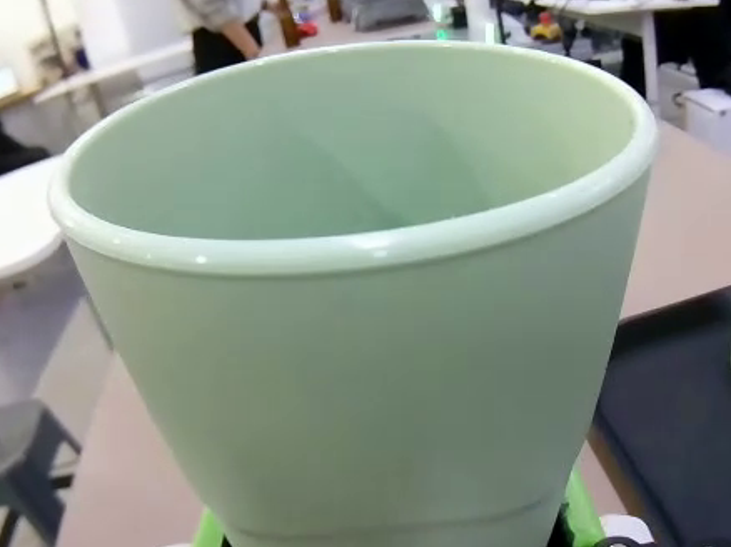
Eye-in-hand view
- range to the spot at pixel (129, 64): 113 inches
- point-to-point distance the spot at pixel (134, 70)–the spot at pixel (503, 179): 136 inches
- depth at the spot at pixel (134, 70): 122 inches
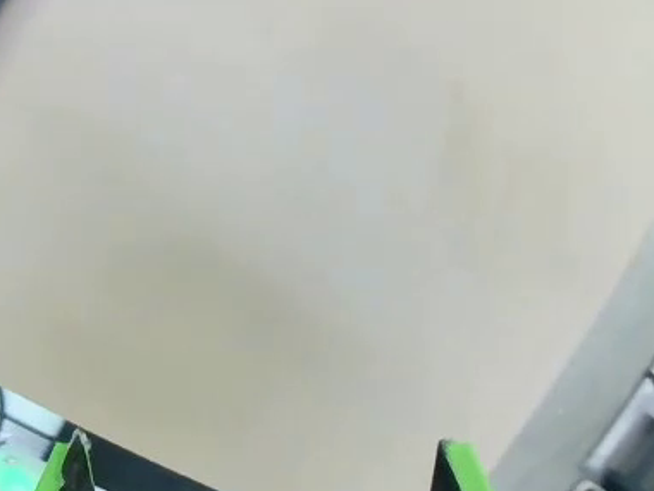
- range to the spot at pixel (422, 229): 14 inches
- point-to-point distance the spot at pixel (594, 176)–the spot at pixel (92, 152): 12 inches
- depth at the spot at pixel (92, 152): 12 inches
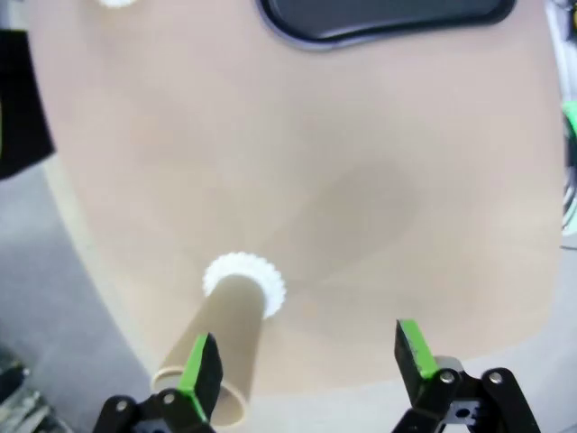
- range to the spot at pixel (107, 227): 15 inches
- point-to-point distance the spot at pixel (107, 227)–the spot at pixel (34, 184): 59 inches
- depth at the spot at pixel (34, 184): 54 inches
